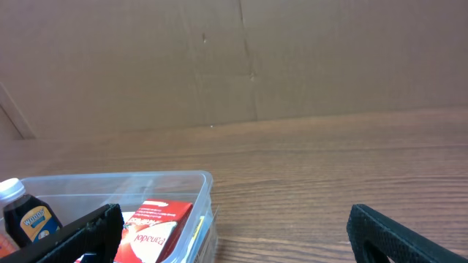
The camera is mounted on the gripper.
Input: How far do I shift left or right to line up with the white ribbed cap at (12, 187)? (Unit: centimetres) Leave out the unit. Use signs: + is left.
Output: +30
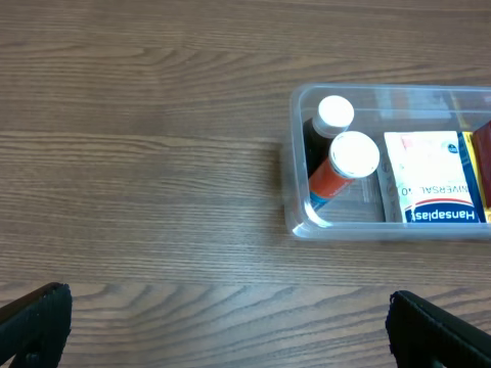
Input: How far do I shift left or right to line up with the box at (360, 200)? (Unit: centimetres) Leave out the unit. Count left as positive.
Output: -15
